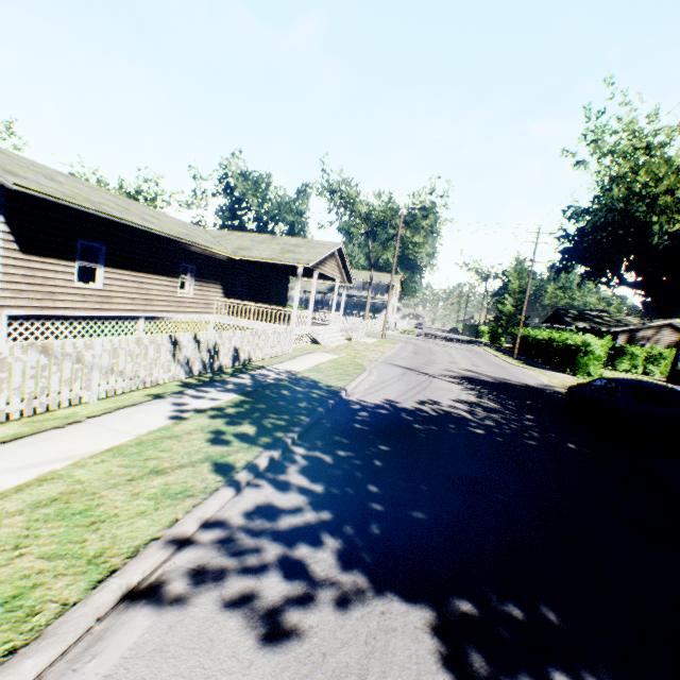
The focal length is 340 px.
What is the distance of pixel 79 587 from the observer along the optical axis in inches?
106

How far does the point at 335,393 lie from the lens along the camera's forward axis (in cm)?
980

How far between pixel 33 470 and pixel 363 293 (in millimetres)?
60974

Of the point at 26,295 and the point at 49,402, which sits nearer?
the point at 49,402

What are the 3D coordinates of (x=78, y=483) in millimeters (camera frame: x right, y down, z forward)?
(-3077, 1691, 3994)

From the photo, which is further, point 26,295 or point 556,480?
point 26,295

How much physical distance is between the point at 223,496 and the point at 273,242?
19458 mm

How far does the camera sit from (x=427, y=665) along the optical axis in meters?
2.59

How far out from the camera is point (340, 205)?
48062 mm

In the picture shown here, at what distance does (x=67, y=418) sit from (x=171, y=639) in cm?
496

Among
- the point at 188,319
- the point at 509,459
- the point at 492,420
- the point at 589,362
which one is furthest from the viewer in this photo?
the point at 589,362

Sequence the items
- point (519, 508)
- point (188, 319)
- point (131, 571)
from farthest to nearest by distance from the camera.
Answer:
point (188, 319) > point (519, 508) > point (131, 571)

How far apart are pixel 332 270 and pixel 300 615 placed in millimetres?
21524

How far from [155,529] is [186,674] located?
4.74ft

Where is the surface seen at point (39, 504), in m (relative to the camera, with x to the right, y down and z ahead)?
(-3.15, 1.72, 3.57)

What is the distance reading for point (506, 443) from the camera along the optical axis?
26.0 feet

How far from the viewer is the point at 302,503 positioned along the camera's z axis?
14.6ft

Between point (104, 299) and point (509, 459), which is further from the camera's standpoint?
point (104, 299)

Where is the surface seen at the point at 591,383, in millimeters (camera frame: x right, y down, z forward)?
(8603, 1473, 11641)

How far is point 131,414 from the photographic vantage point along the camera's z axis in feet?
20.4

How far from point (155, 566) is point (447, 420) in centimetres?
757

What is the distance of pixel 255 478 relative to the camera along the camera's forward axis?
4895mm

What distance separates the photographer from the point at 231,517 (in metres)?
3.97
